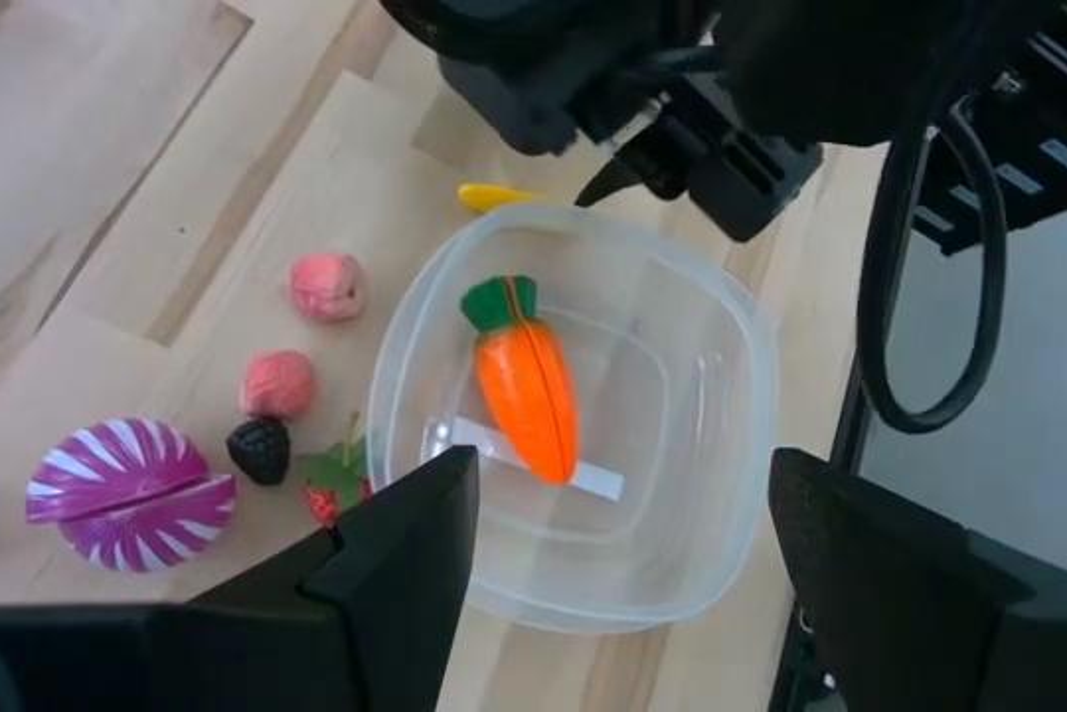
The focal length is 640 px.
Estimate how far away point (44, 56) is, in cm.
26.7
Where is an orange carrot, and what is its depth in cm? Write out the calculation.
Location: (528, 392)
Edge pixels: (501, 278), (548, 482)
Apparent size = √((548 - 501)² + (482 - 278)²) = 209 px
Real size ≈ 9.1 cm
Depth = focal length × real size / apparent size = 640 × 9.1 / 209 = 27.9 cm
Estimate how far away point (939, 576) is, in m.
0.07
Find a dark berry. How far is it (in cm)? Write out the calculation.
Location: (259, 449)
Edge pixels: (257, 416), (257, 483)
Apparent size = 483 - 416 = 67 px
Real size ≈ 2.6 cm
Depth = focal length × real size / apparent size = 640 × 2.6 / 67 = 24.8 cm
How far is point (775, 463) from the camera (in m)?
0.11
